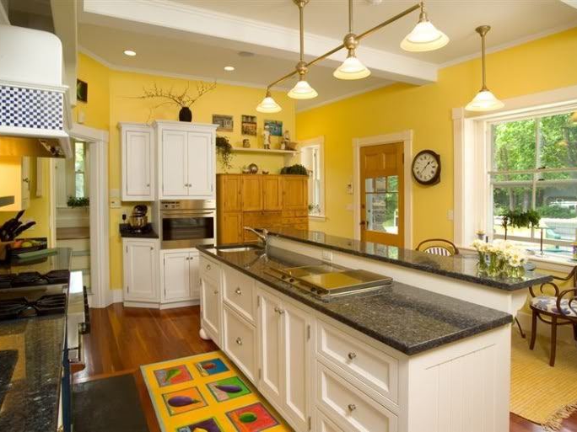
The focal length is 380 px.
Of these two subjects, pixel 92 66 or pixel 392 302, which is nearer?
pixel 392 302

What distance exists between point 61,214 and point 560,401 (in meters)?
7.08

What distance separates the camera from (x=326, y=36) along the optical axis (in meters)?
3.72

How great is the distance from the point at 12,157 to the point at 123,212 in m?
2.43

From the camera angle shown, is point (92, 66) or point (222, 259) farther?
point (92, 66)

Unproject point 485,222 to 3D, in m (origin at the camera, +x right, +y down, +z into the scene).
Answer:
(2.26, 0.08, 4.37)

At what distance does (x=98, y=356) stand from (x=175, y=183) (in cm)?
211

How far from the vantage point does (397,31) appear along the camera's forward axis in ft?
11.8

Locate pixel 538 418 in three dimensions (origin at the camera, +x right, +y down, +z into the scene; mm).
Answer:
(1555, 1263, 2368)

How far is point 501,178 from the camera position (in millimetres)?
4247

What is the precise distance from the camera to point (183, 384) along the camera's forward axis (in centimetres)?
280

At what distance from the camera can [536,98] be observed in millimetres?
3679

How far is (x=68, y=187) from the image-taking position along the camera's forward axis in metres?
7.48

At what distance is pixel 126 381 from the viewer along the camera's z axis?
2.80m

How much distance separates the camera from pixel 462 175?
14.2 feet

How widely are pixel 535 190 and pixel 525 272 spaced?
8.55 ft

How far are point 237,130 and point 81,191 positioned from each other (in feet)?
13.4

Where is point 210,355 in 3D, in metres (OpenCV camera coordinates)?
(-0.67, 1.19, 3.26)

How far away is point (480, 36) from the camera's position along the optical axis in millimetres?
3720

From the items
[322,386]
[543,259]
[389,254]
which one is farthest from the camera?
[543,259]

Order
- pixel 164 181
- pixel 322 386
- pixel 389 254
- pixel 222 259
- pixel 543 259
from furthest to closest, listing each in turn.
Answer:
pixel 164 181 > pixel 543 259 > pixel 222 259 > pixel 389 254 > pixel 322 386

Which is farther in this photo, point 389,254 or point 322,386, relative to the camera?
point 389,254

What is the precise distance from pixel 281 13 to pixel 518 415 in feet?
11.2
